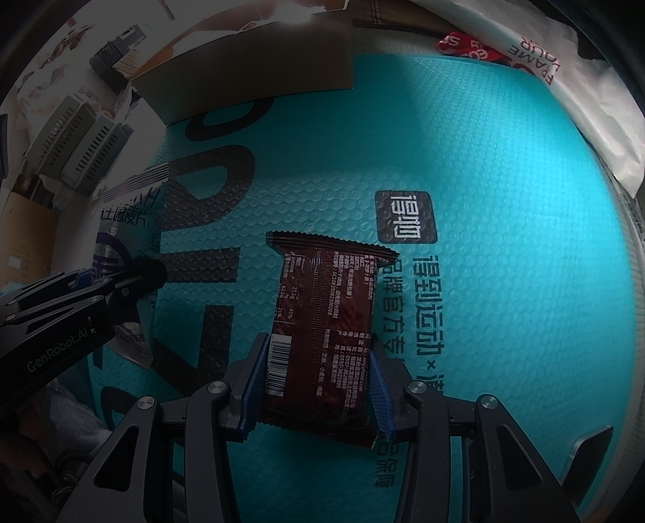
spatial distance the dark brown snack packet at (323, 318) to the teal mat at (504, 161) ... 19.2 centimetres
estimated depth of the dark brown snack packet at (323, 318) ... 10.4 centimetres
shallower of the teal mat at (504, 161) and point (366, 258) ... Point (366, 258)
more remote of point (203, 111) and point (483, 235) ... Point (203, 111)
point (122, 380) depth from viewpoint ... 14.9 centimetres
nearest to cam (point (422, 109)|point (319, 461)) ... Point (319, 461)
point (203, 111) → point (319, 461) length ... 33.4 centimetres
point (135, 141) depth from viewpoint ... 23.8 centimetres
